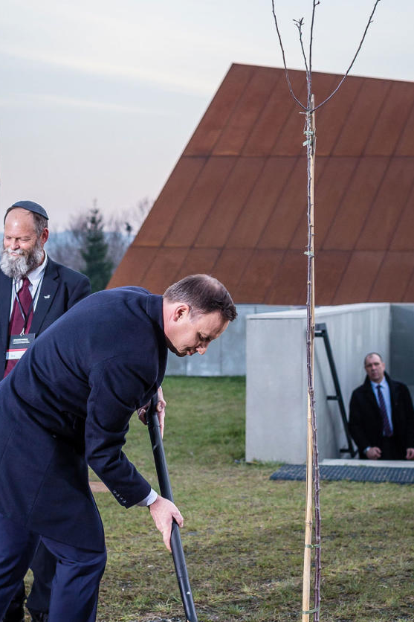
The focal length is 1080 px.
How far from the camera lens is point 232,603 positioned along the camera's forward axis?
17.4ft

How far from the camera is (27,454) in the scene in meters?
3.55

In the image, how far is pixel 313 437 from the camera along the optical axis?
362 cm

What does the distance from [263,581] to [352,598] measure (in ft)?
1.78

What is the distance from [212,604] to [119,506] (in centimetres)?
266

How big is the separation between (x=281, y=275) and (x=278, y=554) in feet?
38.9

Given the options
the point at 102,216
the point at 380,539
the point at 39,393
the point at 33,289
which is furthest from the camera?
the point at 102,216

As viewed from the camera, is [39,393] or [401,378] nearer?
[39,393]

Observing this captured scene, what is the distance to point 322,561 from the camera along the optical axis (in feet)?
20.0

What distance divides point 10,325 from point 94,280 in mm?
38731

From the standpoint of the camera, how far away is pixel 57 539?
11.7 ft

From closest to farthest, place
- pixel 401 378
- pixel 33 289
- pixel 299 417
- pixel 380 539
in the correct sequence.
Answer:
1. pixel 33 289
2. pixel 380 539
3. pixel 299 417
4. pixel 401 378

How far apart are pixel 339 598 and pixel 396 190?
13.5m

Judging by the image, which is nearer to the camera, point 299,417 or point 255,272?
point 299,417

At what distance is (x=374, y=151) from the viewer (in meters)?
18.4

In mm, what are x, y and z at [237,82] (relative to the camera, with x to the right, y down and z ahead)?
(547, -4112, 19510)

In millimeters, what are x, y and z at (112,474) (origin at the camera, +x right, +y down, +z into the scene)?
(-292, 505, 3342)

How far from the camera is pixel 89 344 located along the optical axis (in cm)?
332

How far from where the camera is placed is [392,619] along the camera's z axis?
16.4 feet

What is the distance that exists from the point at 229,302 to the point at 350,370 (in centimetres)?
866

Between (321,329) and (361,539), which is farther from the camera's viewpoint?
(321,329)

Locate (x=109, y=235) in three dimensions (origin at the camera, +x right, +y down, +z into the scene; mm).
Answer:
(-5895, -4566, 65375)

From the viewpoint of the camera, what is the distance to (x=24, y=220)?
15.0 ft
